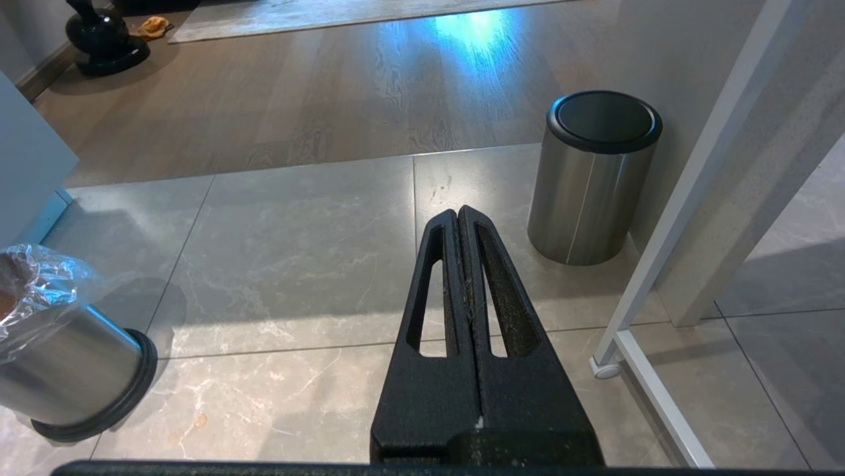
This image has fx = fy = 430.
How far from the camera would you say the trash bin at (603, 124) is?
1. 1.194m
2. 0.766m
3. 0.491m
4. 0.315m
2
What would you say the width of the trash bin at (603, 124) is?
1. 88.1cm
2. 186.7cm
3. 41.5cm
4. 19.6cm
4
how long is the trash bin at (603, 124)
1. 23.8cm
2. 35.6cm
2
